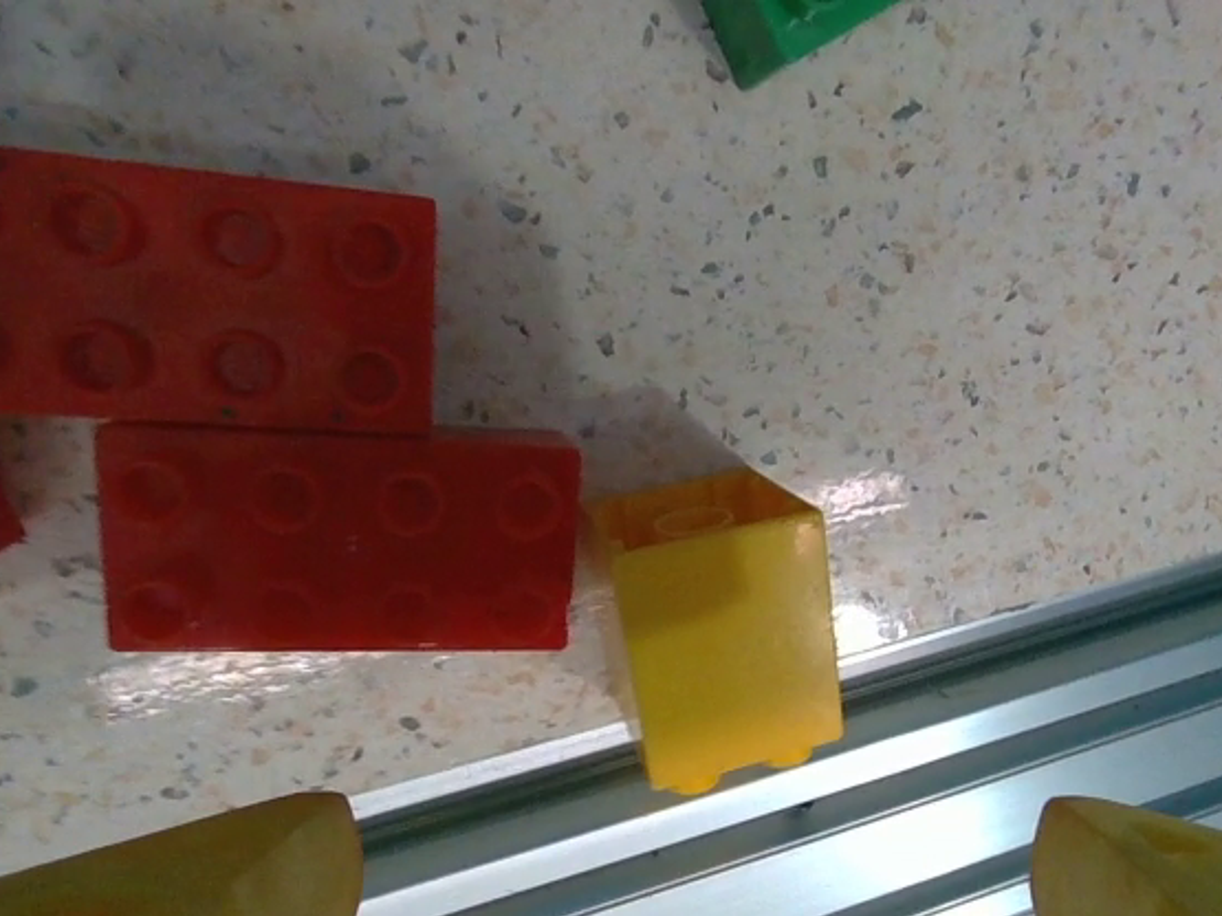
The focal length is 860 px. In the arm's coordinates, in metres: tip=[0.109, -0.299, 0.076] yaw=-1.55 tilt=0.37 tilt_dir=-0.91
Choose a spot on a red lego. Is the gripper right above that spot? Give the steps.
Red lego: pixel (340, 536)
Spot straight below the gripper: (625, 710)
Offset right in the image ≈ -0.037 m
Offset up in the image ≈ 0.026 m
Image right, in the arm's axes = (cos(yaw), sin(yaw)) = (cos(-1.55), sin(-1.55)) = (0.021, -1.000)
Image up, in the arm's axes = (-sin(yaw), cos(yaw)) = (1.000, 0.021)
Move = offset right · image right + offset up · image up = -0.037 · (0.021, -1.000) + 0.026 · (1.000, 0.021) = (0.025, 0.038) m
Goal = tip + move = (0.109, -0.299) + (0.025, 0.038) = (0.134, -0.261) m
Distance to move = √(0.025² + 0.038²) = 0.045 m
Lined up (within 0.02 m)? 0.045 ≥ 0.02, so no
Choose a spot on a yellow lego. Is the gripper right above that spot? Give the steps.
Yellow lego: pixel (714, 628)
Spot straight below the gripper: (625, 710)
Offset right in the image ≈ 0.013 m
Offset up in the image ≈ 0.011 m
Image right, in the arm's axes = (cos(yaw), sin(yaw)) = (cos(-1.55), sin(-1.55)) = (0.021, -1.000)
Image up, in the arm's axes = (-sin(yaw), cos(yaw)) = (1.000, 0.021)
Move = offset right · image right + offset up · image up = 0.013 · (0.021, -1.000) + 0.011 · (1.000, 0.021) = (0.011, -0.013) m
Goal = tip + move = (0.109, -0.299) + (0.011, -0.013) = (0.120, -0.312) m
Distance to move = √(0.011² + (-0.013)²) = 0.017 m
Lined up (within 0.02 m)? 0.017 < 0.02, so yes
